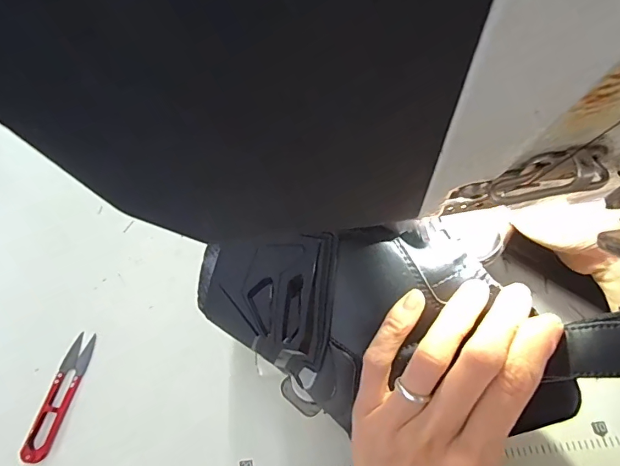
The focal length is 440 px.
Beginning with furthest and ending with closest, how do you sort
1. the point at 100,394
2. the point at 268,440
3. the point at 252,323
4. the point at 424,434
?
the point at 100,394 → the point at 268,440 → the point at 252,323 → the point at 424,434

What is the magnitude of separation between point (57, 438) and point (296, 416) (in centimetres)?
23.0

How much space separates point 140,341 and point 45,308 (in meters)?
0.11

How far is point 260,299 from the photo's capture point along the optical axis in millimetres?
265

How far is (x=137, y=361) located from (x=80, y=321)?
0.253ft

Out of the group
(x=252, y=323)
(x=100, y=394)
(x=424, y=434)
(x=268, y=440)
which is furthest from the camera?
(x=100, y=394)

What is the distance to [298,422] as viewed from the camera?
0.39 meters

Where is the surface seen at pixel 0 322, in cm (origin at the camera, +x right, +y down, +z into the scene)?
(-33.2, 9.6, 47.0)

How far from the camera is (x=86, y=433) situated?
1.342ft

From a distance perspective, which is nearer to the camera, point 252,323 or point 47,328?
point 252,323

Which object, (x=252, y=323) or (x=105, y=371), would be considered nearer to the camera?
(x=252, y=323)

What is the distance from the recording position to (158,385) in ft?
1.42

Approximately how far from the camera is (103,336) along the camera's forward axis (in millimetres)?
455

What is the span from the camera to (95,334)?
455 mm

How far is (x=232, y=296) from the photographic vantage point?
274mm

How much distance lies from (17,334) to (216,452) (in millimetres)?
251

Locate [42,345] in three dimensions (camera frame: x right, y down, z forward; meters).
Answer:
(-0.275, 0.116, 0.450)

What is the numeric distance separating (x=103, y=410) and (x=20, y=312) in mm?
150

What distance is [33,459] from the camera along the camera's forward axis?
398 mm

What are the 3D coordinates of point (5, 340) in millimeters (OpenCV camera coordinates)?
(-320, 114, 460)

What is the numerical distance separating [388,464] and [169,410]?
0.892 ft

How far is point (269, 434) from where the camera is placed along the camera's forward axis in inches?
15.20

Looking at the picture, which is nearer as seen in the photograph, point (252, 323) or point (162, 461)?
point (252, 323)
